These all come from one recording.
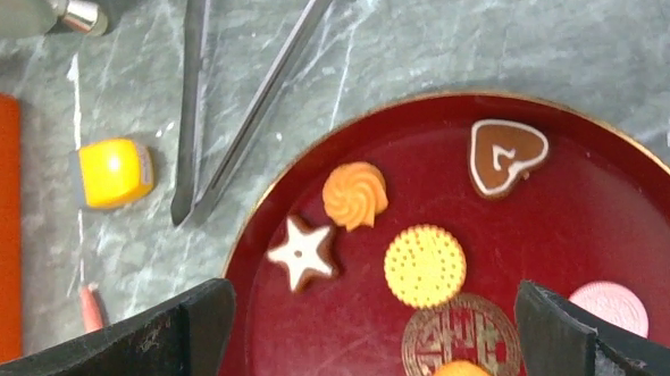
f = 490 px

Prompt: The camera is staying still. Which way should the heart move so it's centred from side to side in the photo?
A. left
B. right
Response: A

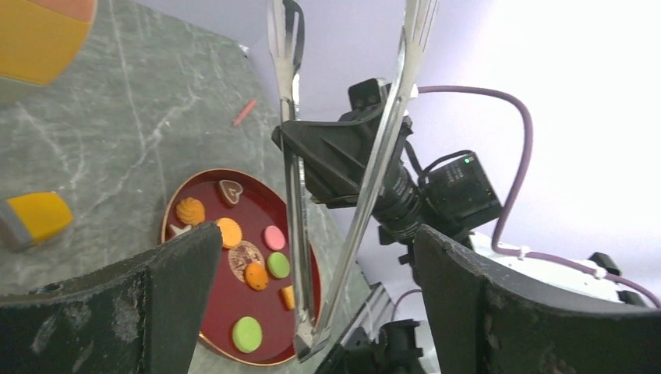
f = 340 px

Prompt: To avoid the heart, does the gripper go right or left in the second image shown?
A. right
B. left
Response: A

